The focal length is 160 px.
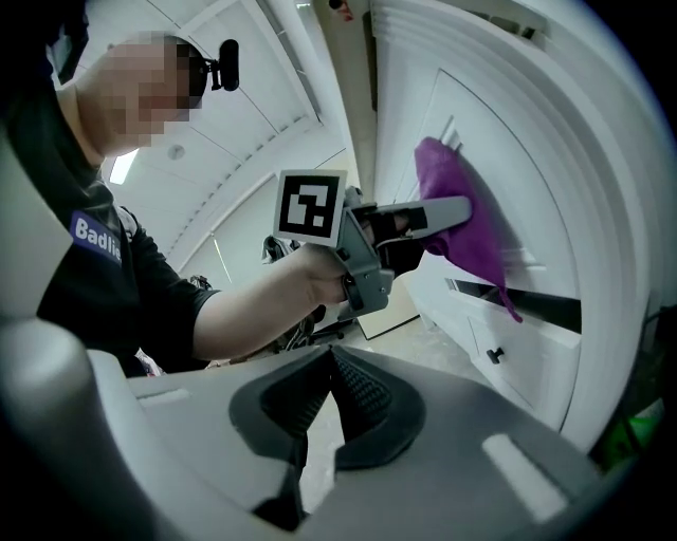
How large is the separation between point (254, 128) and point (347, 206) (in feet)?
9.073

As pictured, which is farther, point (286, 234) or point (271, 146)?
point (271, 146)

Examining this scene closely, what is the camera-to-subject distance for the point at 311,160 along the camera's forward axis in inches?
81.17

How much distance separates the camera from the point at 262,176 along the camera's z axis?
7.288ft

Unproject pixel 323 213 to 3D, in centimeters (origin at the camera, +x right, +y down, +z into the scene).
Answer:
(-1.1, -4.2, 12.6)

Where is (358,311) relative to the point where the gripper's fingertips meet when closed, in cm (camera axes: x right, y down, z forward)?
(2.9, -0.5, 5.7)

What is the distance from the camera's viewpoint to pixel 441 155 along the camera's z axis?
0.129 m

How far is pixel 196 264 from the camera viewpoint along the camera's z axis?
281.8 cm

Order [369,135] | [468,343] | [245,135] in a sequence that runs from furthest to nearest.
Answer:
[245,135]
[468,343]
[369,135]

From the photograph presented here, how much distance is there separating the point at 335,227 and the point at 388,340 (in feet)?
3.705

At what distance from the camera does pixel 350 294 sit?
0.543 ft

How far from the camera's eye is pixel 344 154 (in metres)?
1.592

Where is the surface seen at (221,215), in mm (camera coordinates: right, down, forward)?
(-2050, -901, 2418)

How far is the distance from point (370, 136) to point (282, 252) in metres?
1.092

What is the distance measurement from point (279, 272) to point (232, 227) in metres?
3.109

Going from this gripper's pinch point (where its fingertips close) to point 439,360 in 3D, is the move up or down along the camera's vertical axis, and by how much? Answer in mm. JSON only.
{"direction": "down", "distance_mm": 369}

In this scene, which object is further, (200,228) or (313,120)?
(200,228)

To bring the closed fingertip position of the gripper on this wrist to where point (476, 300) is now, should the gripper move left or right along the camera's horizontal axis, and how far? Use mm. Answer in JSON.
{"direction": "right", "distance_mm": 256}

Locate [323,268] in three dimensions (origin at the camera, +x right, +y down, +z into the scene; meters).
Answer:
(-0.013, 0.003, 0.150)

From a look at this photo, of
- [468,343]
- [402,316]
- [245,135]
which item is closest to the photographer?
[468,343]

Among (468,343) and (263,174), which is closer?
(468,343)

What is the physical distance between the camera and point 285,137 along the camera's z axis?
6.855 ft

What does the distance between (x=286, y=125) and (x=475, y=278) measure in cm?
297.9

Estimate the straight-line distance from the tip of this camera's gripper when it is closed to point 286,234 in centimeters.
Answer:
9.5

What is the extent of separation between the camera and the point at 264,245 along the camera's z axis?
126.6 centimetres

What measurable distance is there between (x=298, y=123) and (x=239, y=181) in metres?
1.371

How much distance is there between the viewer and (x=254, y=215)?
96.65 inches
